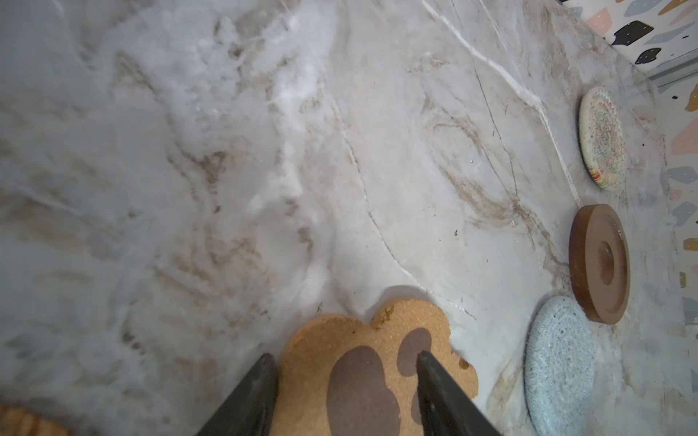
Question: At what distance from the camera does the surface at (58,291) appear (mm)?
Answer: 73 mm

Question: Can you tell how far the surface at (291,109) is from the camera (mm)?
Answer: 110 mm

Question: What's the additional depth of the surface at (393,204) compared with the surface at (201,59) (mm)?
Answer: 39 mm

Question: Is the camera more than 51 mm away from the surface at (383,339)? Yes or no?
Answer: yes

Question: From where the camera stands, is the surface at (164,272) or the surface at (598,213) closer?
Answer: the surface at (164,272)

